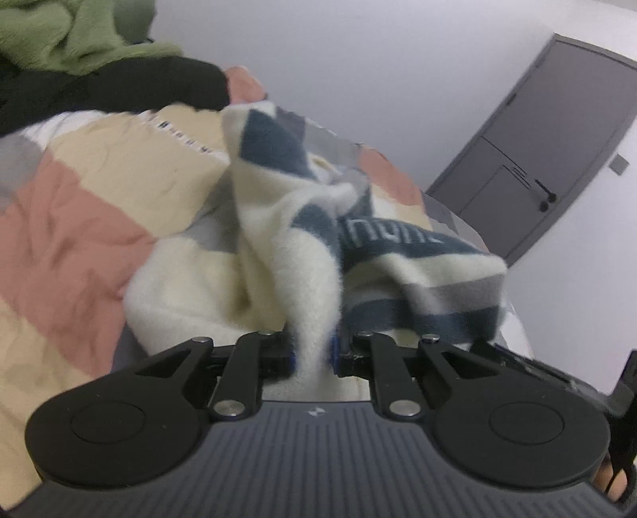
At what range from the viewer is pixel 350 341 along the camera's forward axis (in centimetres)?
10.8

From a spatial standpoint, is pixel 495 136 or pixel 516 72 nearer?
pixel 516 72

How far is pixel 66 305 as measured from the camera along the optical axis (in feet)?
0.514

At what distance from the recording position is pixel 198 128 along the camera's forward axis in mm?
507

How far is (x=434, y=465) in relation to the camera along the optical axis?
44 millimetres

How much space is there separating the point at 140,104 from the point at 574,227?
1672mm

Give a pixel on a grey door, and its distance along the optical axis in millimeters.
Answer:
(550, 143), 1300 millimeters

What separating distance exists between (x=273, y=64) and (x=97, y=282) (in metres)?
1.623

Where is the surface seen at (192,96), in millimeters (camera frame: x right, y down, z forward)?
(-278, -344, 536)

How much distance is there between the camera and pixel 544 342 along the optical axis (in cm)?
103.1

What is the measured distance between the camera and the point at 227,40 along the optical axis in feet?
4.266

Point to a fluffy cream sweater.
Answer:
(286,247)

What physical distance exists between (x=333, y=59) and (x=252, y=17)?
0.523 metres

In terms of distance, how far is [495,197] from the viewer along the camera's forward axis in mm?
1633

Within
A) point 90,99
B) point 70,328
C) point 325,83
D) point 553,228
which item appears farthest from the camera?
point 325,83

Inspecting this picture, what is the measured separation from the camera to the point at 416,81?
1.403 m

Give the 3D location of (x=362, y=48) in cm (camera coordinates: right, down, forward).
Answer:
(21.7, -110.8, 131.3)

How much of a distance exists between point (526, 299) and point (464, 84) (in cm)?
121.9

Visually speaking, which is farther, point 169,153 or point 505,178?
point 505,178
